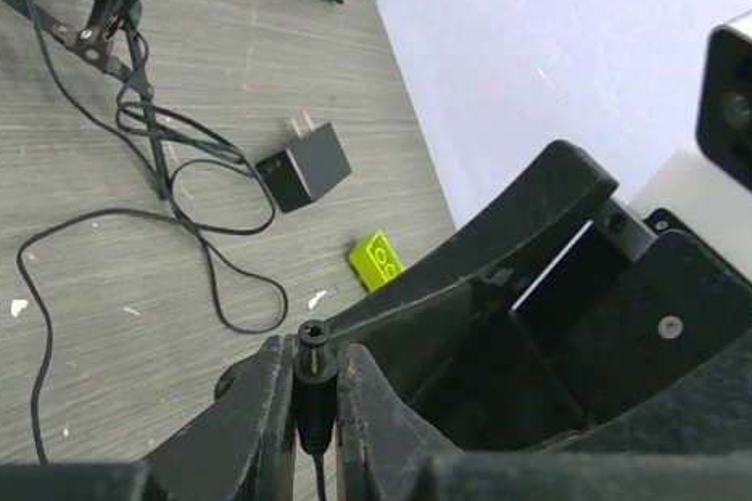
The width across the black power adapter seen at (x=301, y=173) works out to 4.2 centimeters.
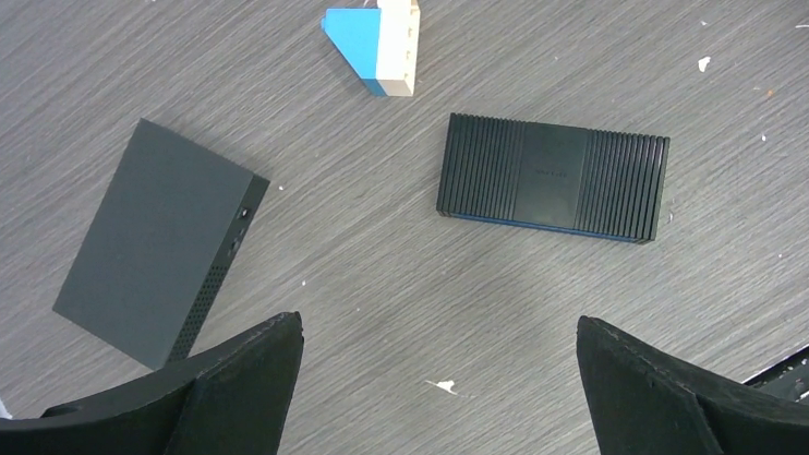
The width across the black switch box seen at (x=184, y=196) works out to 10.4 centimeters.
